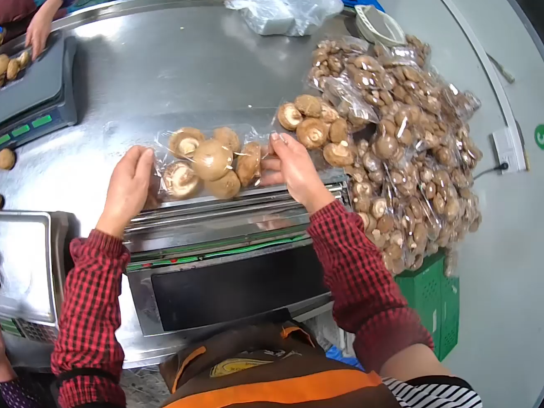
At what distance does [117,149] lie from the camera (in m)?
0.394

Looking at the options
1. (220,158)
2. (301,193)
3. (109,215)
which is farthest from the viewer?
(301,193)

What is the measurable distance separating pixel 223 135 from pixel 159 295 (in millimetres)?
319

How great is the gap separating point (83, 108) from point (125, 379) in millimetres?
1451

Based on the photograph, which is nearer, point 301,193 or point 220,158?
point 220,158

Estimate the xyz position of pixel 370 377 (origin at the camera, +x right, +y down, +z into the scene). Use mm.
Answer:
(113, 183, 210)

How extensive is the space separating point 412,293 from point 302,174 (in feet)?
2.919

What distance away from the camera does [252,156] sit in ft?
1.264

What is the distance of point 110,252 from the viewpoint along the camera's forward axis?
286 millimetres

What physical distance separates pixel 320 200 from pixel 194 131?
225 millimetres

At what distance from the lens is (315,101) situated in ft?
1.545

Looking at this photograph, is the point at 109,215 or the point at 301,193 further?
the point at 301,193

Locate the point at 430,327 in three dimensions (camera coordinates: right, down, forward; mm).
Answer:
(764, 563, 914)

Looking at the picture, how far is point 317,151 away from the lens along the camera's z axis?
21.66 inches

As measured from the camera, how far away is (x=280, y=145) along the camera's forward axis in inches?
16.03

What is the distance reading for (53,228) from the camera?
394mm

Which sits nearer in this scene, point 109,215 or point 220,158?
point 109,215

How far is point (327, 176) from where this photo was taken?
0.537 m

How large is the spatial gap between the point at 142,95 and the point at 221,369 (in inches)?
25.74

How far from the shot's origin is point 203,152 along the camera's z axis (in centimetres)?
36.4

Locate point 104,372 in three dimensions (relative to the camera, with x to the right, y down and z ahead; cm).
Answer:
(-21.6, 23.2, 22.8)

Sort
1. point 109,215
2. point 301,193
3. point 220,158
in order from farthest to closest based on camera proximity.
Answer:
point 301,193 > point 220,158 > point 109,215

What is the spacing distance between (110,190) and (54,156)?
1.235 feet
